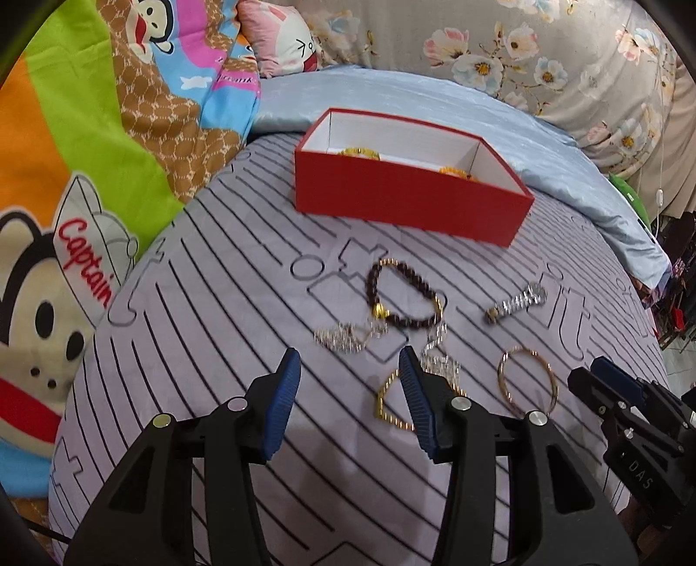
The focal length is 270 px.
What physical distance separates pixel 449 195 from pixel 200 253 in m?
0.22

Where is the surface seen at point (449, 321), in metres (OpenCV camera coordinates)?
(0.074, 0.029, 0.186)

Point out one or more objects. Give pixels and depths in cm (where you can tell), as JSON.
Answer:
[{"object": "gold bead necklace", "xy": [386, 404]}, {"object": "colourful monkey-print blanket", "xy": [87, 152]}, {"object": "gold bangle", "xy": [526, 383]}, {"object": "red box", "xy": [409, 201], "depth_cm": 22.8}, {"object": "silver watch", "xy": [515, 303], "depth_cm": 19.9}, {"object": "dark bead bracelet", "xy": [404, 301]}]

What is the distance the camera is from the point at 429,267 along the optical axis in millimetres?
219

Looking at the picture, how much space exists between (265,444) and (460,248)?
0.761 ft

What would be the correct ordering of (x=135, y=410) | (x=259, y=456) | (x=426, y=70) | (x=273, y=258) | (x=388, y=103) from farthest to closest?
(x=426, y=70) → (x=388, y=103) → (x=273, y=258) → (x=135, y=410) → (x=259, y=456)

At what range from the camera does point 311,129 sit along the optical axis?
0.820ft

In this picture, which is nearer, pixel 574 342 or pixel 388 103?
pixel 574 342

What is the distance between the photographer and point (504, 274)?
224mm

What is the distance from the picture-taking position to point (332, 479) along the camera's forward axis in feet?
0.38

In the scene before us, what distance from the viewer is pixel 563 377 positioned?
15.9cm

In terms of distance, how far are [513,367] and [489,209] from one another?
5.62 inches

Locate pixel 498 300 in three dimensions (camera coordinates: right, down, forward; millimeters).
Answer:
(129, 15, 204)

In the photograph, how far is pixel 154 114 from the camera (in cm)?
23.3

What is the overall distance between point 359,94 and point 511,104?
33.95 inches

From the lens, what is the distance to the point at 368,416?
0.14 metres

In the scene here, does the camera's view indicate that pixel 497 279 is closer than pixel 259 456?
No

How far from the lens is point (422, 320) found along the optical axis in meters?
0.18
